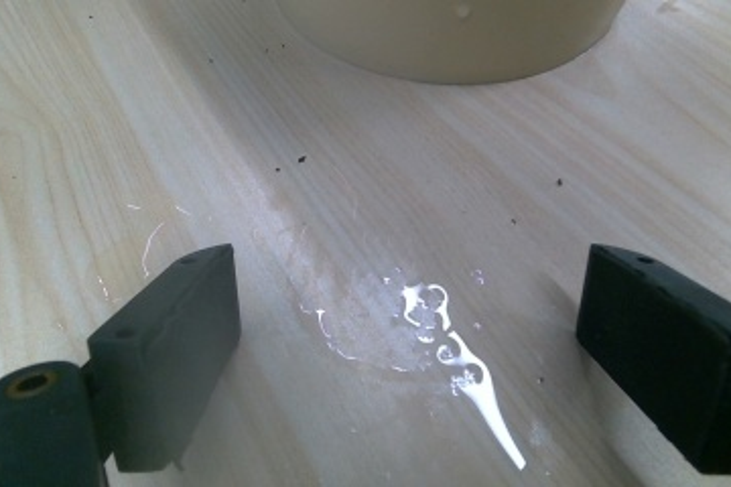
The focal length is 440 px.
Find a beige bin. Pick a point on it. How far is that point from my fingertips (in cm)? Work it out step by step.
Where the fingertips would meet: at (403, 268), depth ~ 11.2 cm
Beige bin: at (437, 41), depth ~ 12.9 cm
Forward = object depth - fingertip depth = 12.9 - 11.2 = 1.7 cm
Right of the fingertips ~ 1.1 cm
Down from the fingertips ~ -6.5 cm
Distance = sqrt(forward**2 + right**2 + down**2) = sqrt(1.7**2 + 1.1**2 + (-6.5)**2) = 6.8 cm
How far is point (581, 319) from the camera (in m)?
0.097
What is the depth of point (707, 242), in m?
0.113
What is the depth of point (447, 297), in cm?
10.7
